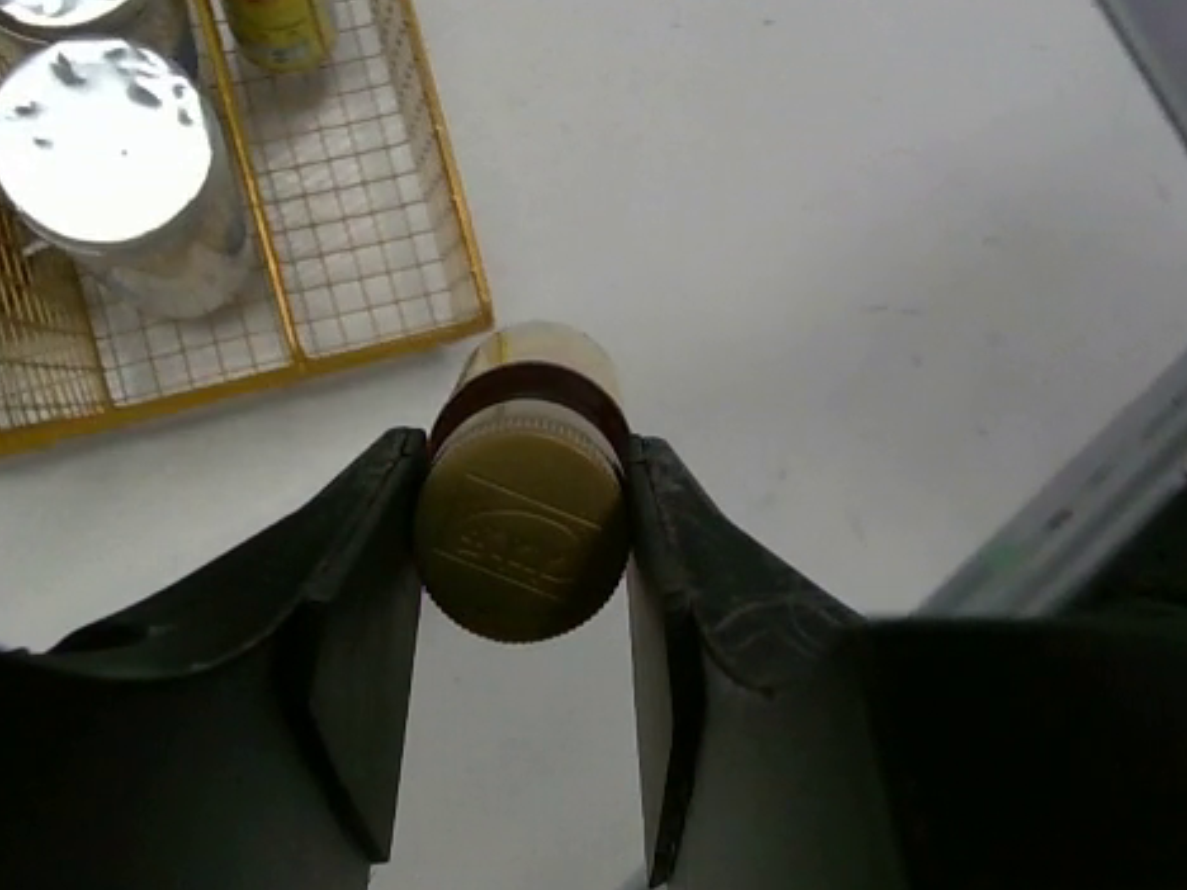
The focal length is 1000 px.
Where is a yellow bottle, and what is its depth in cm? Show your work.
Pixel: (526, 485)
Edges: (424, 483), (622, 483)
Span in pixels = 622 - 424 = 198 px
Physical span: about 2.6 cm
Depth = focal length * physical span / span in pixels = 1000 * 2.6 / 198 = 13.1 cm
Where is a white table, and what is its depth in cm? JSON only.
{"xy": [787, 105], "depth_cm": 52.4}
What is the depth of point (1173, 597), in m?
0.563
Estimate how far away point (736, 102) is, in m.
0.516
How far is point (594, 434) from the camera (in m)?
0.139
